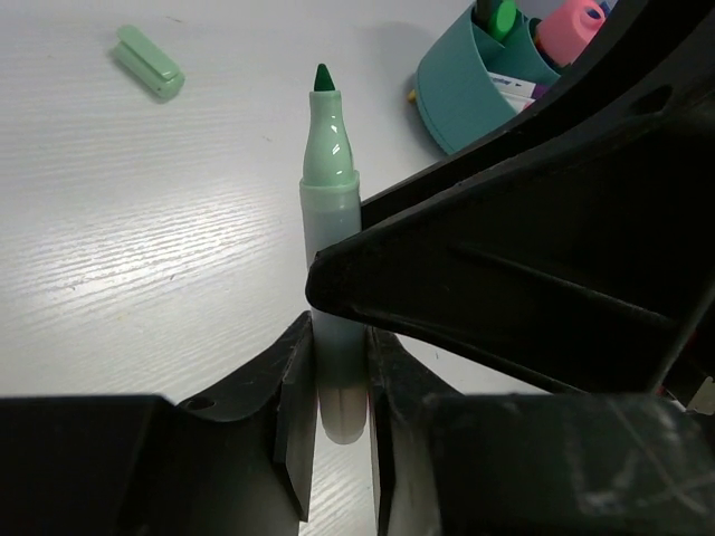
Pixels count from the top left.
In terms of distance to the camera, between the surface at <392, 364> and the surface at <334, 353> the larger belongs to the surface at <334, 353>.
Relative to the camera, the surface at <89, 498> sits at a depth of 30 mm.
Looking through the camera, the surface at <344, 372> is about 121 mm away.
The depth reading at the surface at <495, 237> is 97 mm.
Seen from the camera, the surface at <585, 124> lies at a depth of 89 mm.
